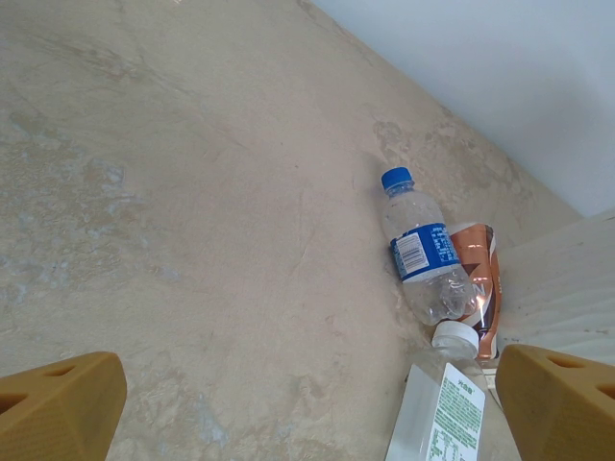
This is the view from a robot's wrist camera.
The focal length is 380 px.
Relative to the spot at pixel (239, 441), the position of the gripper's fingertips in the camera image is higher.
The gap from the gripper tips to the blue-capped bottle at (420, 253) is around 27.2 cm.
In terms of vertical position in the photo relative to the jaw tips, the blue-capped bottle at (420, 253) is further up.
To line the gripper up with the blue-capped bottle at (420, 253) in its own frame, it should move 10.5 cm right and 10.0 cm down.
